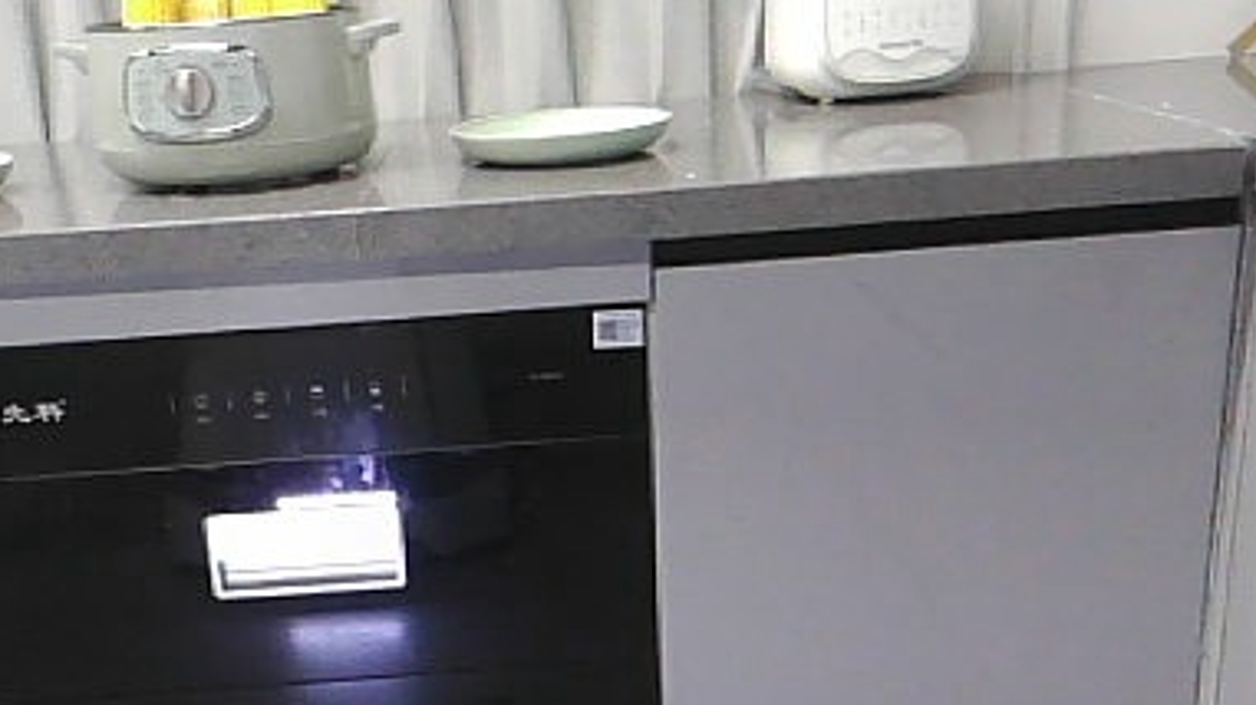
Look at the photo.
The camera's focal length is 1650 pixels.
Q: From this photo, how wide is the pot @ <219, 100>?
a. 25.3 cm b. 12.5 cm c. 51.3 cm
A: b
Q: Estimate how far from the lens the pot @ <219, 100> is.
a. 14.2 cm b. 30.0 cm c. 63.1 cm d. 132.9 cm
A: d
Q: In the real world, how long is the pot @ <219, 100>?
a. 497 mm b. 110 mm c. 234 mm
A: c
